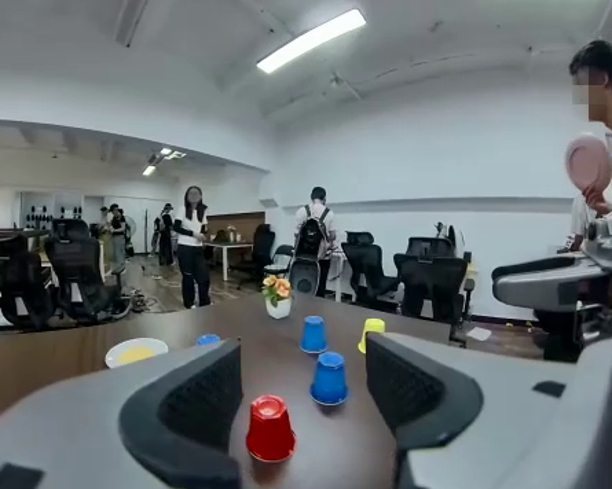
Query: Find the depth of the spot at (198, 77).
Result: 2.27 m
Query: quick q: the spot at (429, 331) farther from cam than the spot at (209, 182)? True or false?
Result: false
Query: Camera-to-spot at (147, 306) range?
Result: 2.29 m
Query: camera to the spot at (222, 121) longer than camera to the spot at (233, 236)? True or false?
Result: false
